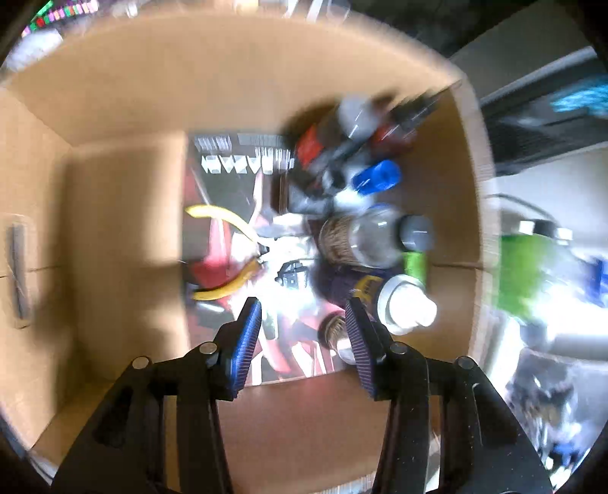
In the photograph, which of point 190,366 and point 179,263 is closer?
point 190,366

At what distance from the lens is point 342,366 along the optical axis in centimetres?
23.5

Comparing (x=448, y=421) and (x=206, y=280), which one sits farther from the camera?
(x=206, y=280)

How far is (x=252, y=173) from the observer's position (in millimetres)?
206

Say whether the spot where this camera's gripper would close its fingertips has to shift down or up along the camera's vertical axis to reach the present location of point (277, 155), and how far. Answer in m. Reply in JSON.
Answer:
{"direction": "up", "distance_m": 0.121}

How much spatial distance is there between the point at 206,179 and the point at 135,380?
0.586ft

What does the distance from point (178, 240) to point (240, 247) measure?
0.192 feet

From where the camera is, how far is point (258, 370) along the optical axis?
20.8cm

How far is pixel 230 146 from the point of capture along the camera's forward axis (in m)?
0.20

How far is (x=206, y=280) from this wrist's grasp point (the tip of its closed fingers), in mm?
110

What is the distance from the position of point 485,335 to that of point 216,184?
26.5 centimetres

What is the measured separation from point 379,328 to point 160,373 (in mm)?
85

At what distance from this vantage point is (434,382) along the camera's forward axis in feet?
0.20

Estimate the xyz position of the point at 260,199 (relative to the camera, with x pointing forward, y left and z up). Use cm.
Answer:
(20.8, 3.7, 4.1)

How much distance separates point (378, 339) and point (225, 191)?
17.5cm

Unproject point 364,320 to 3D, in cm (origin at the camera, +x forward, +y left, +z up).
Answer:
(9.3, -2.6, -3.2)

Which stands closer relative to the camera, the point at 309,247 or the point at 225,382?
the point at 225,382

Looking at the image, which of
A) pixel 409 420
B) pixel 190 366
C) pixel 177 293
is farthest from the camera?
pixel 177 293

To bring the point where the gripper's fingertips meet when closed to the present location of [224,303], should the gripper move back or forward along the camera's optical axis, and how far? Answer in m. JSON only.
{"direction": "forward", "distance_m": 0.072}

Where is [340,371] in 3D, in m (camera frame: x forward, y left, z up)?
(0.234, -0.043, -0.142)

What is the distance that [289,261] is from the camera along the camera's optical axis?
0.695ft

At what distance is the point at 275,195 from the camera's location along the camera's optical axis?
0.691ft

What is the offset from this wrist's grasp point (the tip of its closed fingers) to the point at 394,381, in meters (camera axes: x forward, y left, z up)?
(-0.067, -0.028, -0.007)

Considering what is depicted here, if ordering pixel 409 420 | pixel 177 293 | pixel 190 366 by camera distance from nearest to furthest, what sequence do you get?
pixel 409 420
pixel 190 366
pixel 177 293

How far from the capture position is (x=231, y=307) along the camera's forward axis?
0.20 meters

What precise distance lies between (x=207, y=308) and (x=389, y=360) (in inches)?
6.80

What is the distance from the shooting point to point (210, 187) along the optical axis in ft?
0.64
